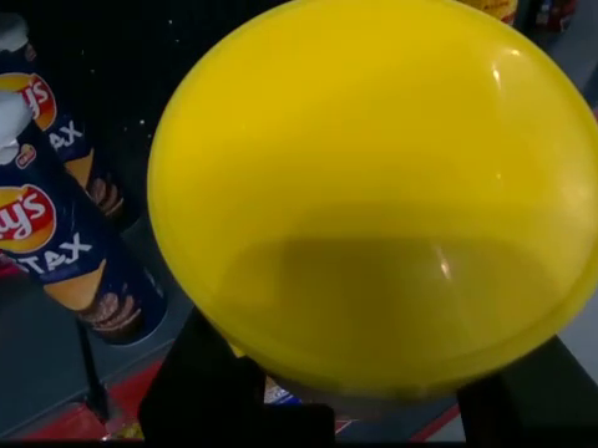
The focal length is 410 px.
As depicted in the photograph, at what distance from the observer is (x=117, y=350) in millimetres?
332

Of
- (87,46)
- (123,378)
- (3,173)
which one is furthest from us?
(87,46)

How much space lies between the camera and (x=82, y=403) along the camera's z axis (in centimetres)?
31.4

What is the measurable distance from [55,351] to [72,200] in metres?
0.182

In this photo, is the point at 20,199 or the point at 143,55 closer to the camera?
the point at 20,199

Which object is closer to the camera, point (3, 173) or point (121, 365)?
point (3, 173)

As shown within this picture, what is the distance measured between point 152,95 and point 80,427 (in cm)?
36.3

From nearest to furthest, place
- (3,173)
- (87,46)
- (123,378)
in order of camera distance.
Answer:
1. (3,173)
2. (123,378)
3. (87,46)

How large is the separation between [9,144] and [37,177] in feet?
0.069

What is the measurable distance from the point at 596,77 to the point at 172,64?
0.522 metres

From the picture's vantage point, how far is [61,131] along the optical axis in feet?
1.106

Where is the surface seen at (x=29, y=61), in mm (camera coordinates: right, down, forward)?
(-197, -119, 308)

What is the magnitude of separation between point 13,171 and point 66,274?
0.242 ft

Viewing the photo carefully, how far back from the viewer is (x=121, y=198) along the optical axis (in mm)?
408

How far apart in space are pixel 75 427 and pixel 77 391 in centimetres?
2.6

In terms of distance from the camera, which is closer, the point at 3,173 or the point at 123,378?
the point at 3,173

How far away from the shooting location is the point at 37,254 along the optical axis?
236mm

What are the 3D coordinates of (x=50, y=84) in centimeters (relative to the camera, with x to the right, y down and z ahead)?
(-19.2, -10.9, 32.4)

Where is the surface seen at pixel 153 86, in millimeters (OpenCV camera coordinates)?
(-173, -165, 496)

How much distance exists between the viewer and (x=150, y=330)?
13.00 inches

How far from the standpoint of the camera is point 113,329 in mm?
305

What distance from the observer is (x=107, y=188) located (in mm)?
389

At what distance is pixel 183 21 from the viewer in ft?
1.550
